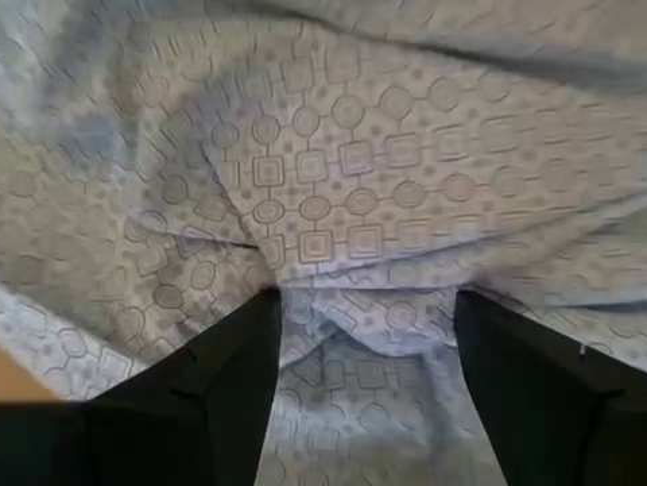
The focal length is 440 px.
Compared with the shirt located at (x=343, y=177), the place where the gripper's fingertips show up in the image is lower.
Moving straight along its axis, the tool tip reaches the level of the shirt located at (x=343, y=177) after 10 millimeters.
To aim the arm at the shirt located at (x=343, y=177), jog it 7 millimeters to the left and 33 millimeters up.
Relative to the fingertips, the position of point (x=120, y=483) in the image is lower.
